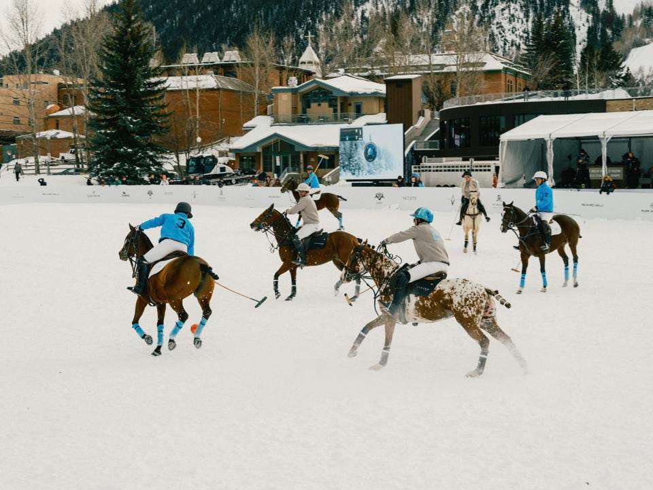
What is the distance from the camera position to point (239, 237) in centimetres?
2288

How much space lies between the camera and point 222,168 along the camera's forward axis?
5534 cm

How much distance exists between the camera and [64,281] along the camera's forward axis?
1600 cm

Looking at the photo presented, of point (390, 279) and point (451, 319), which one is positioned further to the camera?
point (451, 319)

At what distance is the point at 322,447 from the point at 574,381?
3524 millimetres

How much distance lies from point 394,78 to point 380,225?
116 feet

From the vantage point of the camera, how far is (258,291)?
14.8m

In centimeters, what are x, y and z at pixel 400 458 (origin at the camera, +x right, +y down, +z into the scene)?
(66, 191, 639)

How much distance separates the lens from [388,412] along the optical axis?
756cm

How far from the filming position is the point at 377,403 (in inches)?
309

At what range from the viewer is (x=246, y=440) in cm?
686

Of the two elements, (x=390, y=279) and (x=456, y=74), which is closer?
(x=390, y=279)

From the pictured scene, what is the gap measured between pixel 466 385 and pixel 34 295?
987 centimetres

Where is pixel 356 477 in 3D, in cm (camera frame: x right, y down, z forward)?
(25, 197, 603)

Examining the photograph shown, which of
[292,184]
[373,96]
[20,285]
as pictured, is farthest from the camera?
[373,96]

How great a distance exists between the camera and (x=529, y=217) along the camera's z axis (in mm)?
14234

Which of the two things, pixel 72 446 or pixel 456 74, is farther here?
pixel 456 74

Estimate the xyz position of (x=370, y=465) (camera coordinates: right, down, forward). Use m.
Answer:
(0.39, 1.93, 6.26)

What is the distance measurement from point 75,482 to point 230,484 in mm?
1315

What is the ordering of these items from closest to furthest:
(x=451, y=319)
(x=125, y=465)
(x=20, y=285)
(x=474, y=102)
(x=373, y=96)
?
(x=125, y=465) → (x=451, y=319) → (x=20, y=285) → (x=474, y=102) → (x=373, y=96)

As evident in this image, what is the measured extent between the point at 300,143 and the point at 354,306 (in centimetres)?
4684

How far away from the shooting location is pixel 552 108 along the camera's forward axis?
47.5m

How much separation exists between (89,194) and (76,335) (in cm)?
2903
